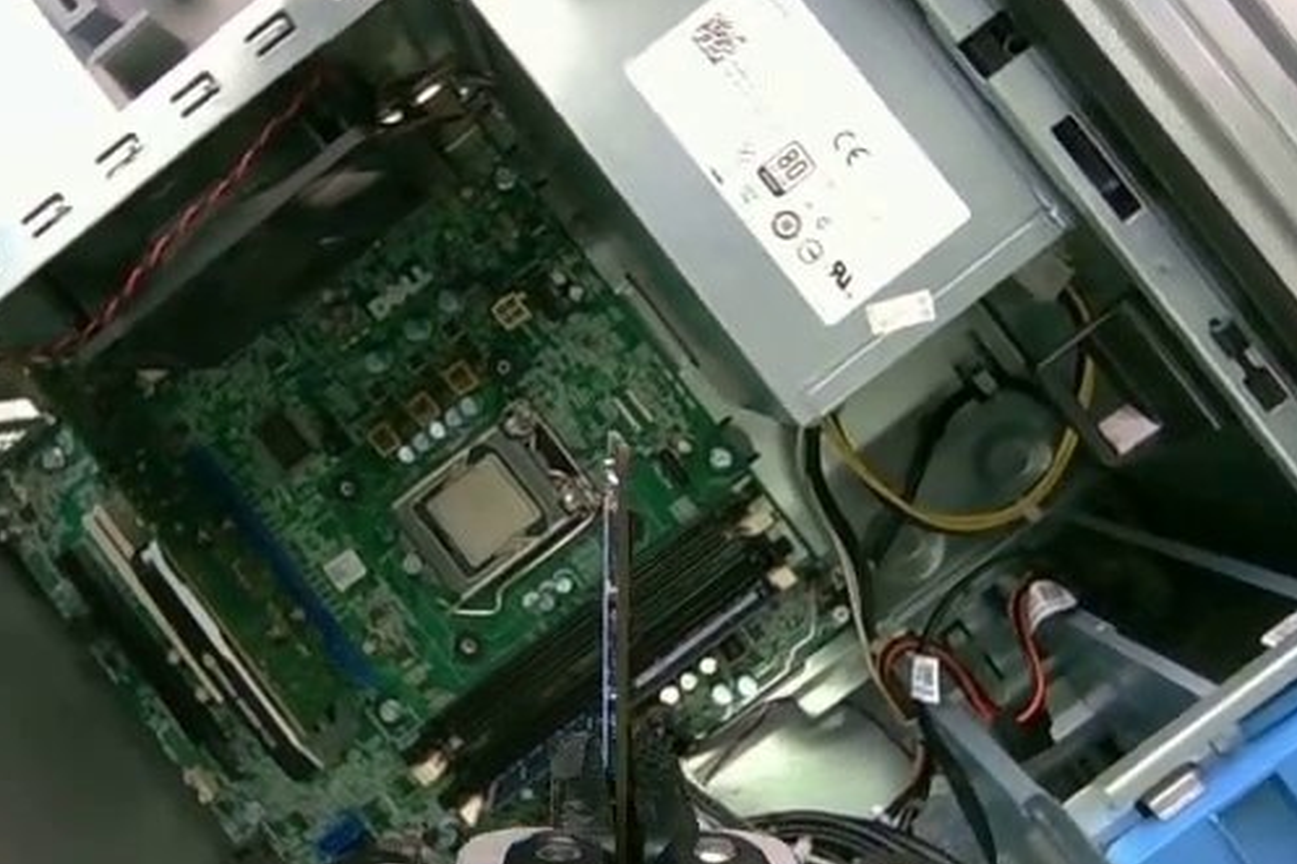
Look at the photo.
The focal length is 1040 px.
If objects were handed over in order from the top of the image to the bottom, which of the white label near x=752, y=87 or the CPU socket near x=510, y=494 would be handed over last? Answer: the CPU socket
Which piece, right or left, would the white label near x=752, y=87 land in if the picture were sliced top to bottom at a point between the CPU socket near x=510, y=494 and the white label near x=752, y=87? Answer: right
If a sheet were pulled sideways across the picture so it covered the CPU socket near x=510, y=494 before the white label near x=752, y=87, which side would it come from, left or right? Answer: left
